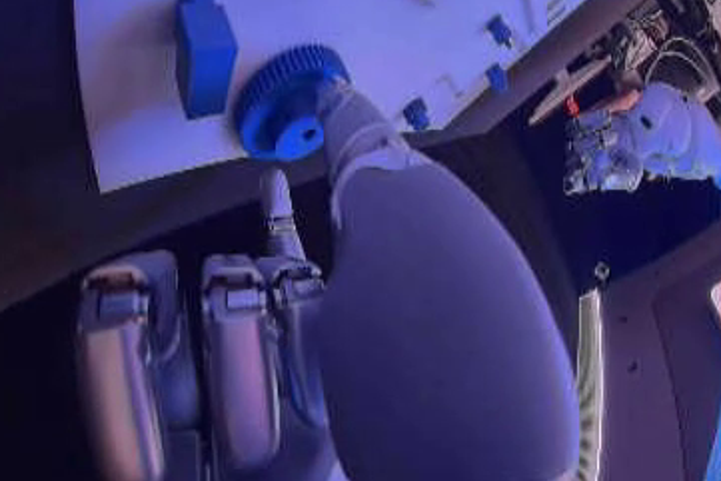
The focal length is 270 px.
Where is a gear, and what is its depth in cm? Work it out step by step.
Pixel: (290, 98)
Edges: (262, 159), (311, 44)
Size in pixels = √((311 − 262)² + (159 − 44)²) = 125 px
Real size ≈ 5.2 cm
Distance = focal length × real size / size in pixels = 270 × 5.2 / 125 = 11.2 cm
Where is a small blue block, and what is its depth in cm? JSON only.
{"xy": [204, 48], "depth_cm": 5.3}
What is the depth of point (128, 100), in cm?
7.2
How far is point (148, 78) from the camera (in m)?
0.07
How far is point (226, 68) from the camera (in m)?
0.06
